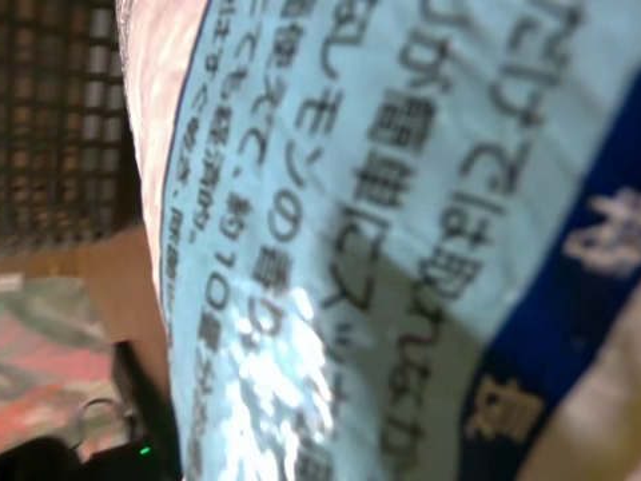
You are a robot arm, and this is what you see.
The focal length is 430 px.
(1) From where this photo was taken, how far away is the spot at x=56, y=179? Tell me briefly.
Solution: 46.6 centimetres, roughly.
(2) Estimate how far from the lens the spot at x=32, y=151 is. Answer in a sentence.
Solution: That's 43.9 centimetres.
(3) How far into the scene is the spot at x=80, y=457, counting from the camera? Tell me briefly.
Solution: Maybe 44.8 centimetres.
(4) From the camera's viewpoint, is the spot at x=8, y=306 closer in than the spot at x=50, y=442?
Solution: no
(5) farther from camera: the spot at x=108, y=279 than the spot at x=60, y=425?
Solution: no
